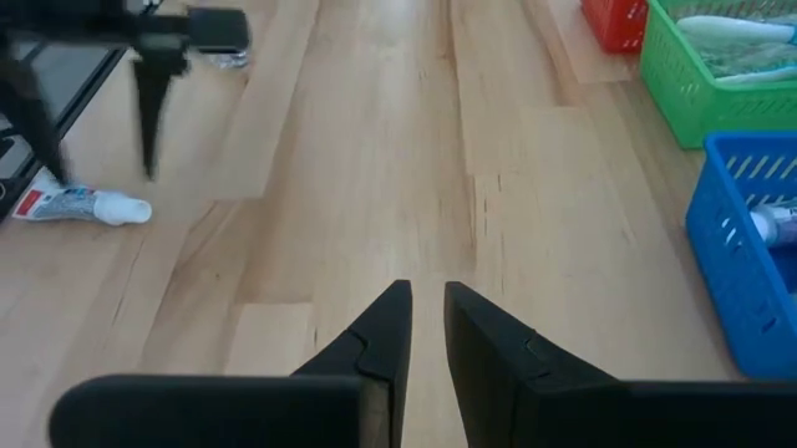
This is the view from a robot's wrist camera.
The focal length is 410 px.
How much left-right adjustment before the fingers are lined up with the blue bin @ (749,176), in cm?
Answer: right 17.0 centimeters
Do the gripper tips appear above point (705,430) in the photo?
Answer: yes
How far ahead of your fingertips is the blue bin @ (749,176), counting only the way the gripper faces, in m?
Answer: 0.105 meters
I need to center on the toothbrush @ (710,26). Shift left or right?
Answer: right
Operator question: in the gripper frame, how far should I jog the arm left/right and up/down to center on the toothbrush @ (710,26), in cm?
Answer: right 19.5 centimeters, then up 8.6 centimeters
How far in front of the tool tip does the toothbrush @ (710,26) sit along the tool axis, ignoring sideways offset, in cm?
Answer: 19.5 centimeters
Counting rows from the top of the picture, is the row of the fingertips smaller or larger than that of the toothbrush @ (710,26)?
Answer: larger
